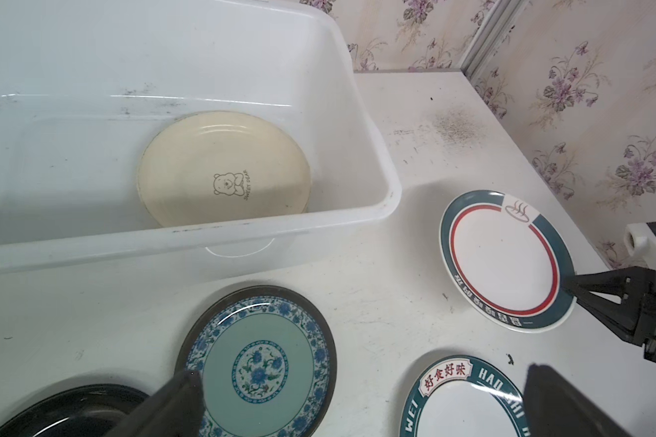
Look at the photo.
The teal-patterned plate near (259, 347) sits 28.9 centimetres from the gripper's fingertips.
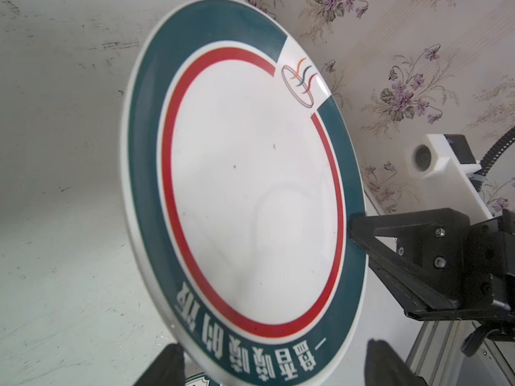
The cream plate near (241, 175) sits 8.4 centimetres from the gripper's fingertips.
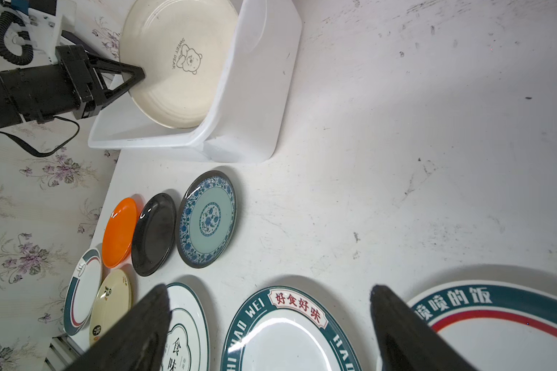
The HAO SHI HAO WEI plate near (517, 331) sits 22.1 centimetres from the gripper's fingertips.
